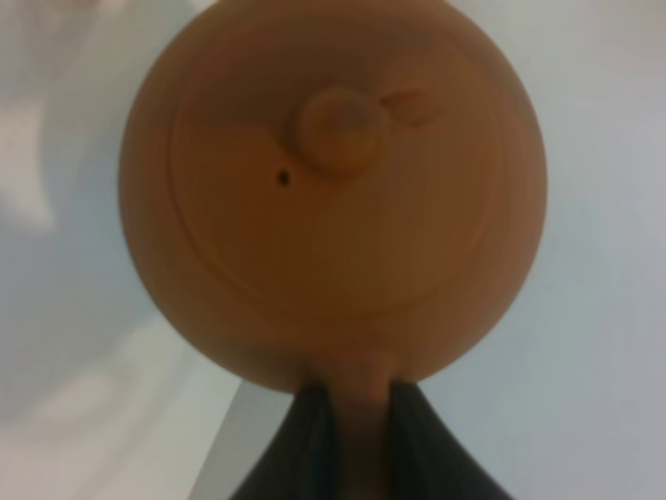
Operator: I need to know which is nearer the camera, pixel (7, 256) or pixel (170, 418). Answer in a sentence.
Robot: When pixel (7, 256) and pixel (170, 418) are compared by distance to the camera, the closer is pixel (7, 256).
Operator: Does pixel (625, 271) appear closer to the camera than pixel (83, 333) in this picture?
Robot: No
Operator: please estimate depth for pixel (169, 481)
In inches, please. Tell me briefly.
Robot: Pixel (169, 481) sits 13.0 in from the camera.
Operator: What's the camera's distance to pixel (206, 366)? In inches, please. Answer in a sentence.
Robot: From where the picture was taken, pixel (206, 366) is about 12.5 in away.
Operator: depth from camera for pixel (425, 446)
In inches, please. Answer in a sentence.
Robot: From where the picture was taken, pixel (425, 446) is about 3.6 in away.
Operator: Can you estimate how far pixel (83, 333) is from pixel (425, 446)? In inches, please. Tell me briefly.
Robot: The distance separating pixel (425, 446) and pixel (83, 333) is roughly 7.1 in.
